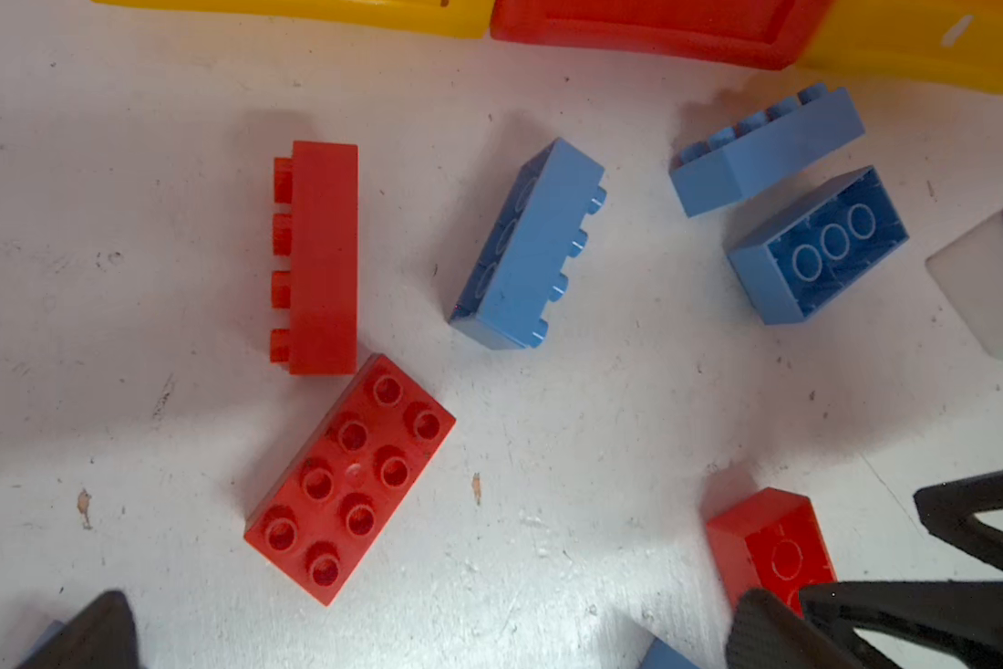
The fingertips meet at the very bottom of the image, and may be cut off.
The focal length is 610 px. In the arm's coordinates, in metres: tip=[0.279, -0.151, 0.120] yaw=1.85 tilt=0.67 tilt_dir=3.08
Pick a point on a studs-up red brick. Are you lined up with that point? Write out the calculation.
Studs-up red brick: at (349, 479)
Where the gripper would land if lowered straight down: (350, 518)
Offset right in the picture ≈ 0.001 m
Offset up in the picture ≈ 0.009 m
Picture right, in the arm's axes = (cos(yaw), sin(yaw)) = (cos(1.85), sin(1.85)) = (-0.276, 0.961)
Picture up, in the arm's axes = (-sin(yaw), cos(yaw)) = (-0.961, -0.276)
Move = offset right * picture right + offset up * picture up = 0.001 * (-0.276, 0.961) + 0.009 * (-0.961, -0.276) = (-0.009, -0.002) m
Goal = tip + move = (0.279, -0.151) + (-0.009, -0.002) = (0.270, -0.153) m
Distance to move = sqrt((-0.009)^2 + (-0.002)^2) = 0.009 m
Lined up (within 0.02 m)? 0.009 < 0.02, so yes
